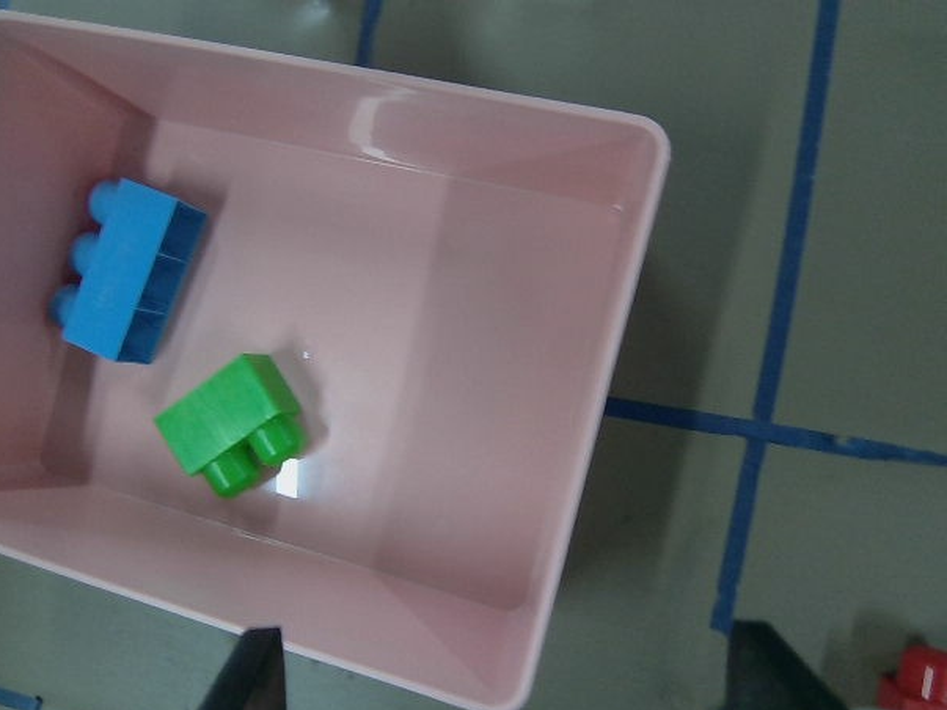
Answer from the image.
### If the photo is trimmed a little at a time from the top, which of the blue block seen at <132, 266> or the green block seen at <233, 424> gets cut off first?
The blue block.

### If objects in the photo were listed from top to bottom, which of the blue block seen at <132, 266> or the green block seen at <233, 424> would come later?
The green block.

### To put the blue block seen at <132, 266> dead centre, is aiming the camera a bit more to the right the correct fix?
No.

